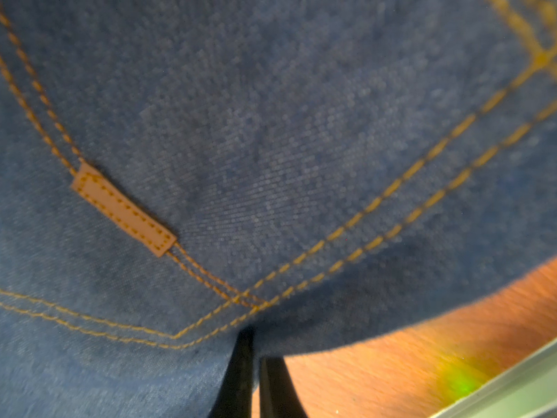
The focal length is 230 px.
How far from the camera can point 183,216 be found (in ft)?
0.205

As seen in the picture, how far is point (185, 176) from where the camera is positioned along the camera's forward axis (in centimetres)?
5.8

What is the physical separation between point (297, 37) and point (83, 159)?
0.059m

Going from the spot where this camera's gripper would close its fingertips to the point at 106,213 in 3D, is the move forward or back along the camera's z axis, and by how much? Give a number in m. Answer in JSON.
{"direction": "back", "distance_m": 0.033}

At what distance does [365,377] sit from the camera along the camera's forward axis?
11.2 centimetres

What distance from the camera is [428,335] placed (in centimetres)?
10.1

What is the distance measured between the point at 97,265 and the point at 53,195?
0.023 meters

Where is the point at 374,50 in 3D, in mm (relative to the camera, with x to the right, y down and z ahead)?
(19, -29, 48)

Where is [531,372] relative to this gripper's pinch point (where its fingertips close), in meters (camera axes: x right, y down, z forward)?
(0.116, 0.016, 0.017)

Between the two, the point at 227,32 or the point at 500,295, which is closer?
the point at 227,32

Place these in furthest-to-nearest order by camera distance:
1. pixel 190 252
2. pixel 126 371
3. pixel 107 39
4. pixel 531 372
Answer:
pixel 531 372 > pixel 126 371 > pixel 190 252 > pixel 107 39

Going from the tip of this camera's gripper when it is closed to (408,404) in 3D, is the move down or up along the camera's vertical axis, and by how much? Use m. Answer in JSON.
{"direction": "down", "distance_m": 0.039}

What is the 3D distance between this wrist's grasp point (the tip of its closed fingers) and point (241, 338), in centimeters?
1.4

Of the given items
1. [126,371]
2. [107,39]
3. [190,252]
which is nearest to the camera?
[107,39]

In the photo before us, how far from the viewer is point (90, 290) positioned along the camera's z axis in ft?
0.241

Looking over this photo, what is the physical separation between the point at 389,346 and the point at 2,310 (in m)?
0.152

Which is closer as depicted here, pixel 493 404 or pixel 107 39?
pixel 107 39

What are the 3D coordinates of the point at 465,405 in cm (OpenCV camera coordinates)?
(8.6, 8.5, 12.0)

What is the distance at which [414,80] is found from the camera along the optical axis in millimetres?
49

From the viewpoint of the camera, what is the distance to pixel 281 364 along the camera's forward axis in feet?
0.236

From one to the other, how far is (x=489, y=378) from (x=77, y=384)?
0.589ft

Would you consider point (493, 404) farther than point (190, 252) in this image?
Yes

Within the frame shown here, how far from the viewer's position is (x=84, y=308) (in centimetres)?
7.6

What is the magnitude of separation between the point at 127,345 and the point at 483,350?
0.141 metres

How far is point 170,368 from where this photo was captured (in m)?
0.088

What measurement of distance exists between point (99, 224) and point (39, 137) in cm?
2.5

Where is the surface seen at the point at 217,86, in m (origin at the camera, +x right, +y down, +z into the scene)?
(-0.014, -0.025, 0.050)
